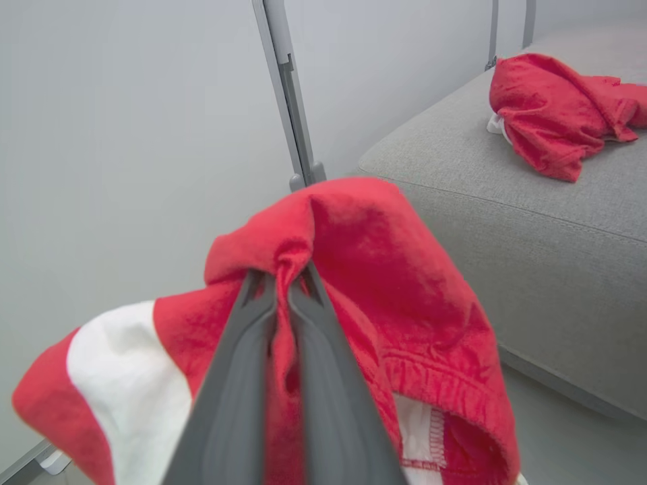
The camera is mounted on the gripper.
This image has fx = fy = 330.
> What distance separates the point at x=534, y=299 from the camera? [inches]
17 inches
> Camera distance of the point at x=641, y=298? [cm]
34 centimeters
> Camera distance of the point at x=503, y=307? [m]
0.46 meters
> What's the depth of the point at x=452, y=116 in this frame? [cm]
60 centimeters
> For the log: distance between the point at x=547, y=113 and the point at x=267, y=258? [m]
0.44 meters
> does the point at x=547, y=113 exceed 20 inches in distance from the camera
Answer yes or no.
no
